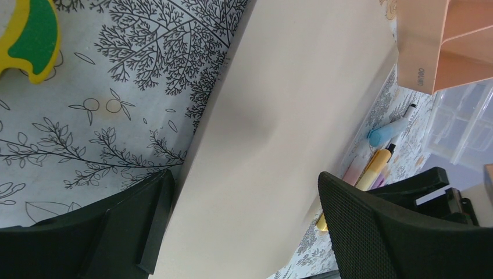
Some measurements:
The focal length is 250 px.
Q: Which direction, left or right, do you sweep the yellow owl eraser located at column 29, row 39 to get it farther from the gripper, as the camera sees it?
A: Left.
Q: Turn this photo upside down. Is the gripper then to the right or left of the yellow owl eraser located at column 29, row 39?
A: Left.
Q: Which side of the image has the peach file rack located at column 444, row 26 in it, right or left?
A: Right.
